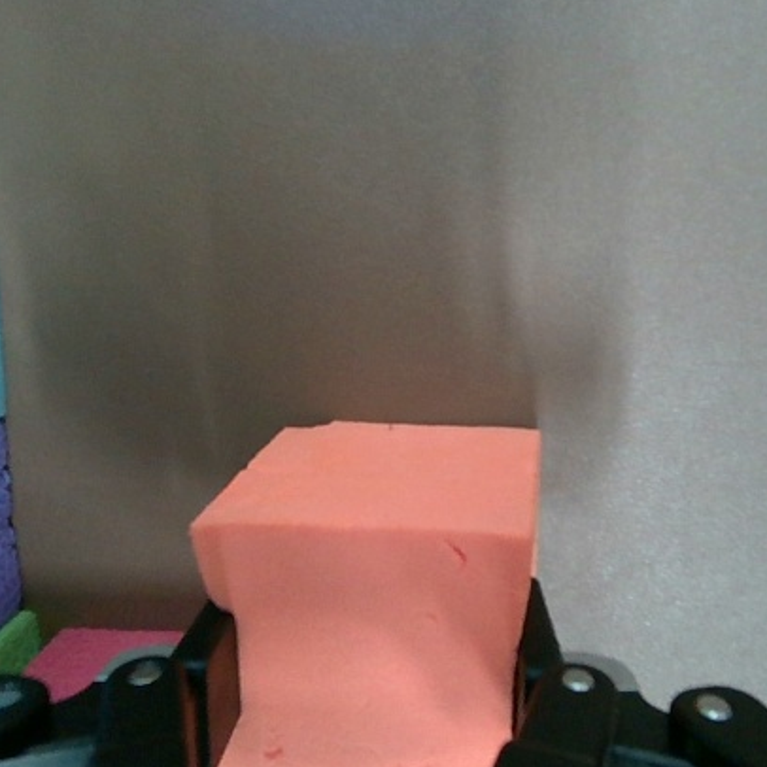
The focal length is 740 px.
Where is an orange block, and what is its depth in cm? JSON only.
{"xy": [369, 548], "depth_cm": 12.7}
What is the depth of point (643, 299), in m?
0.167
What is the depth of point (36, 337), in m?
0.187
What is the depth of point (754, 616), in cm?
18.2
